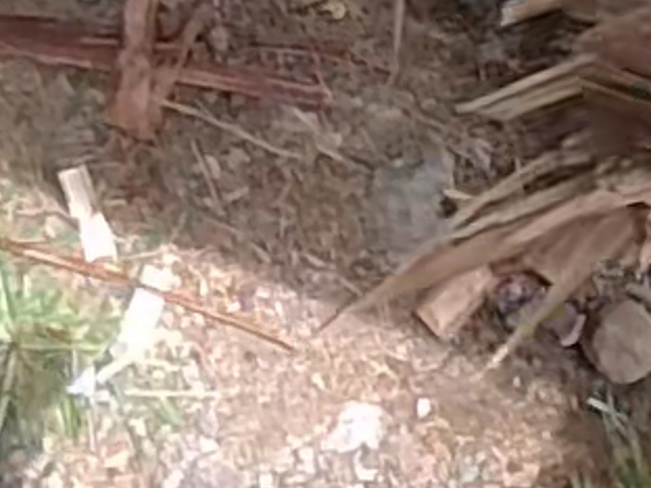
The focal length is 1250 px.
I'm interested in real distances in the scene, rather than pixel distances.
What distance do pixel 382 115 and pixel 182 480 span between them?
0.941 feet

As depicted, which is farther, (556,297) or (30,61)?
(30,61)

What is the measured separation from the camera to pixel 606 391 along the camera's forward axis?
32.11 inches

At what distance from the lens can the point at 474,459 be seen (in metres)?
0.835

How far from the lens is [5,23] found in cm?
85.9

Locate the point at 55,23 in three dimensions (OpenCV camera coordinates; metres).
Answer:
(-0.184, -0.150, 0.848)

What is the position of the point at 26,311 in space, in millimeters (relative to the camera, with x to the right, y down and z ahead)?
(-208, 46, 886)

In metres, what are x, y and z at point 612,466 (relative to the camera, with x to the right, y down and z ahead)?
(0.184, 0.142, 0.808)

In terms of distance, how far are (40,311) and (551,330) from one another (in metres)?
0.352

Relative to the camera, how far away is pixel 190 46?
823 millimetres

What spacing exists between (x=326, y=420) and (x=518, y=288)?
0.159m

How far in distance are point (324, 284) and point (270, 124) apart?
0.113 m

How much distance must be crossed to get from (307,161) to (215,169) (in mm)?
63

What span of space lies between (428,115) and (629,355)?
19.7 cm

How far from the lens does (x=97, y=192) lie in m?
0.862

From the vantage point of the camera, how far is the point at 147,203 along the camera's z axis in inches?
33.84

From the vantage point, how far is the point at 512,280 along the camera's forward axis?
2.661 ft

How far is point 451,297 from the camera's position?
0.823 metres

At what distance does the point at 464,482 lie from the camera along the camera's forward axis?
83.7cm
